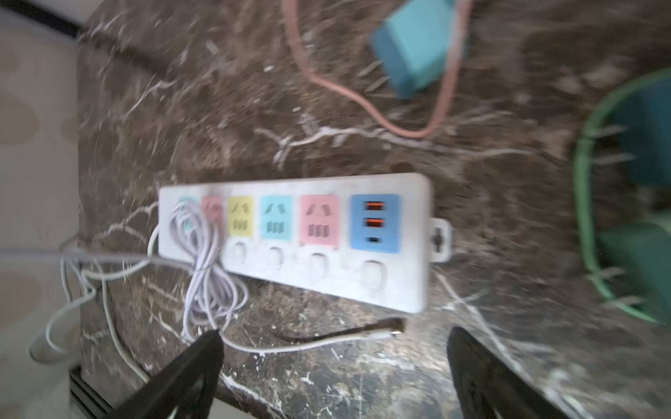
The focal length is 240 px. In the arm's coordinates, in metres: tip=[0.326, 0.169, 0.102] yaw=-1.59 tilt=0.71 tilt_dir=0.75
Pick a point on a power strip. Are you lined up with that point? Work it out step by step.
Power strip: at (348, 237)
Spot straight below the gripper: (381, 295)
Gap right in the picture ≈ -0.024 m
Gap up in the picture ≈ 0.032 m
Picture right, in the arm's axes = (cos(yaw), sin(yaw)) = (cos(-1.59), sin(-1.59)) = (-0.019, -1.000)
Picture up, in the arm's axes = (-sin(yaw), cos(yaw)) = (1.000, -0.019)
Move = gap right × picture right + gap up × picture up = -0.024 × (-0.019, -1.000) + 0.032 × (1.000, -0.019) = (0.032, 0.023) m
Goal = tip + move = (0.326, 0.169) + (0.032, 0.023) = (0.358, 0.192) m
Length of the move = √(0.032² + 0.023²) = 0.039 m
Lined up (within 0.02 m)? 0.039 ≥ 0.02, so no
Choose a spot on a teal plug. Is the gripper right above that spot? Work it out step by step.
Teal plug: at (411, 42)
Spot straight below the gripper: (381, 295)
Gap right in the picture ≈ 0.018 m
Gap up in the picture ≈ 0.142 m
Picture right, in the arm's axes = (cos(yaw), sin(yaw)) = (cos(-1.59), sin(-1.59)) = (-0.019, -1.000)
Picture up, in the arm's axes = (-sin(yaw), cos(yaw)) = (1.000, -0.019)
Move = gap right × picture right + gap up × picture up = 0.018 × (-0.019, -1.000) + 0.142 × (1.000, -0.019) = (0.142, -0.021) m
Goal = tip + move = (0.326, 0.169) + (0.142, -0.021) = (0.468, 0.148) m
Length of the move = √(0.142² + (-0.021)²) = 0.144 m
Lined up (within 0.02 m)? 0.144 ≥ 0.02, so no
